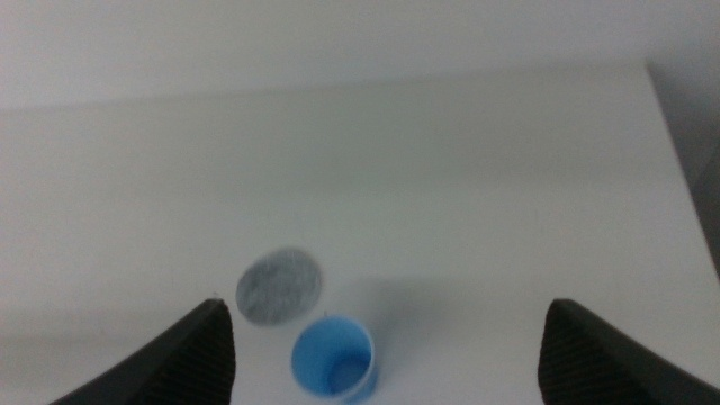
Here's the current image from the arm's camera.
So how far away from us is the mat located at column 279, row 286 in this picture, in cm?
Around 54.0 cm
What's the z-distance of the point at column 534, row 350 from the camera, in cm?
Around 45.2 cm
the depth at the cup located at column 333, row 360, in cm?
Around 46.5 cm
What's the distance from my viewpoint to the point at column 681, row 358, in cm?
Around 42.5 cm
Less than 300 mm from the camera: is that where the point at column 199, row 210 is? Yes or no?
No
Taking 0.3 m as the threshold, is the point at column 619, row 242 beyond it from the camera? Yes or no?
Yes
